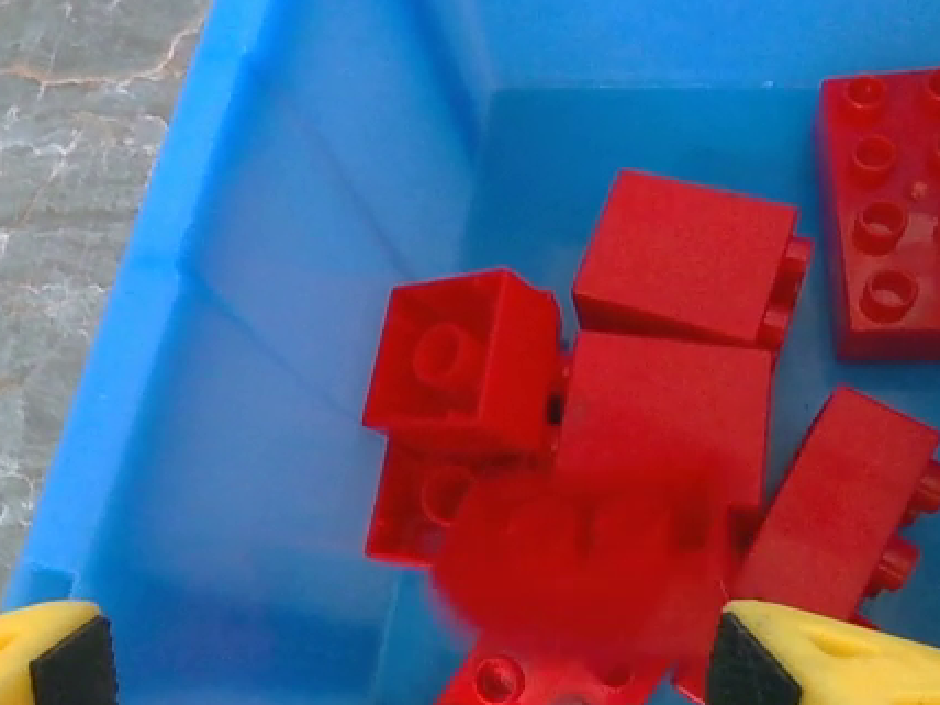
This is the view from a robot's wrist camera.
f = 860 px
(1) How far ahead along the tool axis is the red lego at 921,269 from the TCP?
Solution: approx. 3.7in
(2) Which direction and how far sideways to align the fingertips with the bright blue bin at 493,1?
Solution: 0.8in to the right
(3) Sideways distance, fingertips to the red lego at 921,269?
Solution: 4.2in to the right
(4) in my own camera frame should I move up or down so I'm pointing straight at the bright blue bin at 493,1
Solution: up
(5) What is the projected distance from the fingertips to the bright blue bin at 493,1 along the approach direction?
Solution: approx. 5.9in
